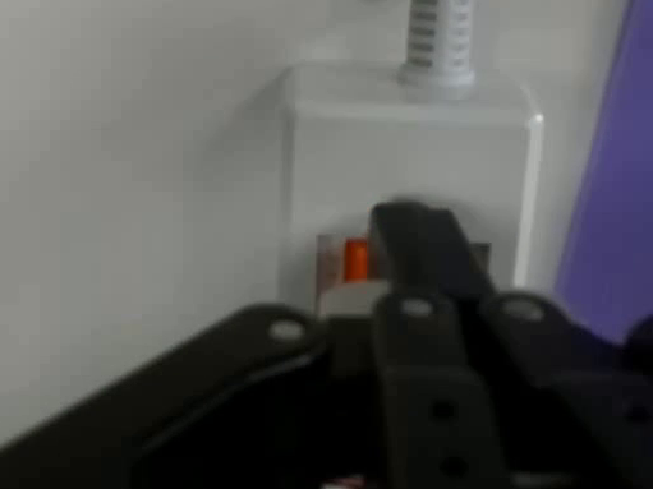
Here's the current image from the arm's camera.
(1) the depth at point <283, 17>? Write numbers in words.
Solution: Two hundred six millimetres
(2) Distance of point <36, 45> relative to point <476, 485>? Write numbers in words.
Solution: One hundred fifty-nine millimetres
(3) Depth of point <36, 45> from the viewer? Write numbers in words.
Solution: Two hundred nine millimetres
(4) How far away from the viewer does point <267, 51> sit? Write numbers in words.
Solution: Two hundred nine millimetres
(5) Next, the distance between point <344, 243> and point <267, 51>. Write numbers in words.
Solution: Fifty-two millimetres
